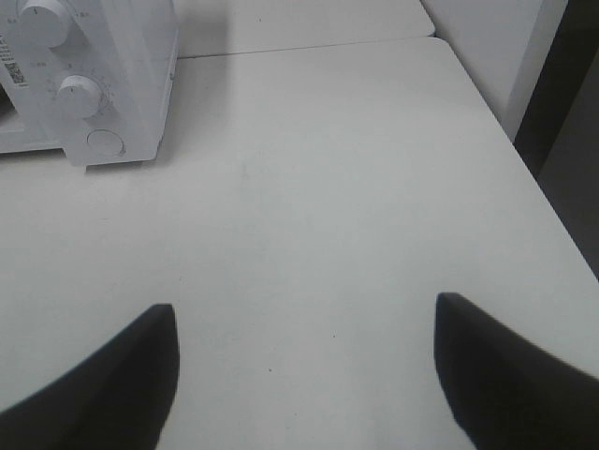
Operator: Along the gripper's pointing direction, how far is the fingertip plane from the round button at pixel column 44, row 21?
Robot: 32.7 cm ahead.
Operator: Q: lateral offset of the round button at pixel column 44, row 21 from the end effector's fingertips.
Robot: Probably 20.8 cm to the left.
